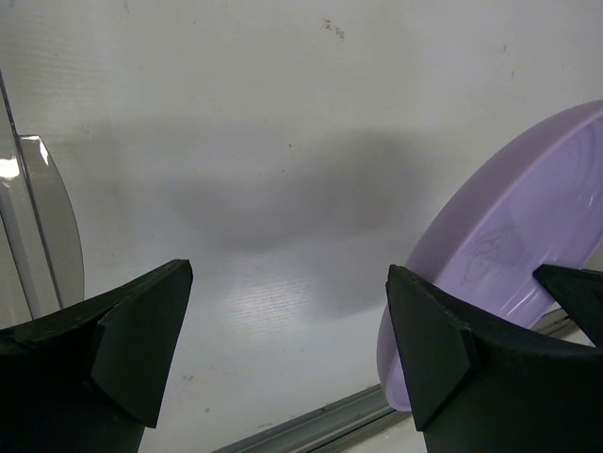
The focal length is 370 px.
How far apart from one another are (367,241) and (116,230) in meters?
0.242

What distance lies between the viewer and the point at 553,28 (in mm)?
506

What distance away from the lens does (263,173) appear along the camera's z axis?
1.062 ft

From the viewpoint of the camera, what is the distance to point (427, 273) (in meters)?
0.144

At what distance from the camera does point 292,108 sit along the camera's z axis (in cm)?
32.8

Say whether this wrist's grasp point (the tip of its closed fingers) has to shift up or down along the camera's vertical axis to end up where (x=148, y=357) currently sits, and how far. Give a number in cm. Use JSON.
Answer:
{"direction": "down", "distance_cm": 2.2}

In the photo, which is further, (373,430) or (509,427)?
(373,430)

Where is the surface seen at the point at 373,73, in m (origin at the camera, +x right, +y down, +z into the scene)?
(0.072, -0.156, 0.366)

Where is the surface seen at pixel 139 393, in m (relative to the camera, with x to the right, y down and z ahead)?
(-0.047, 0.047, 0.107)

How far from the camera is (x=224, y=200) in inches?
12.22

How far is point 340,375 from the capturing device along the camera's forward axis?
1.343 feet

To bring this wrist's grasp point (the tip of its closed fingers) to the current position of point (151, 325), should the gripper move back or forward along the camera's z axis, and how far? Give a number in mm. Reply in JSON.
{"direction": "back", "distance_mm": 36}

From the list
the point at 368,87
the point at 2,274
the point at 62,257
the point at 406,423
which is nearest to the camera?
the point at 62,257

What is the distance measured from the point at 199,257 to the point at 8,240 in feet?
0.474

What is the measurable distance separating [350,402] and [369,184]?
0.819 ft

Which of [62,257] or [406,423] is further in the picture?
[406,423]

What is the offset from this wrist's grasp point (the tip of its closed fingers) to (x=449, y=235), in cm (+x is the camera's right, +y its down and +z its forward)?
(6.3, -1.5, -0.8)

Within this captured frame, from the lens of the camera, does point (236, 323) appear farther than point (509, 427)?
Yes

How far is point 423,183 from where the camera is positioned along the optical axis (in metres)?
0.425

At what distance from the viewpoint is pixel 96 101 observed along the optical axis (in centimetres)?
25.3

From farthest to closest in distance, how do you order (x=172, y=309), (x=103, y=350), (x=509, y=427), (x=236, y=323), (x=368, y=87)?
(x=368, y=87)
(x=236, y=323)
(x=172, y=309)
(x=103, y=350)
(x=509, y=427)

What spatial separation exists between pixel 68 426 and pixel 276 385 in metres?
0.314

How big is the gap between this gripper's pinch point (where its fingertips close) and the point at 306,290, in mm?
222

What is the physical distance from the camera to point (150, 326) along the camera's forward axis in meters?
0.113

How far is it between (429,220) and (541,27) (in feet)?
1.031

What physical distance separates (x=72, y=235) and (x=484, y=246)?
219 millimetres

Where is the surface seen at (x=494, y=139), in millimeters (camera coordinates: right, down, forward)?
(250, -118, 477)
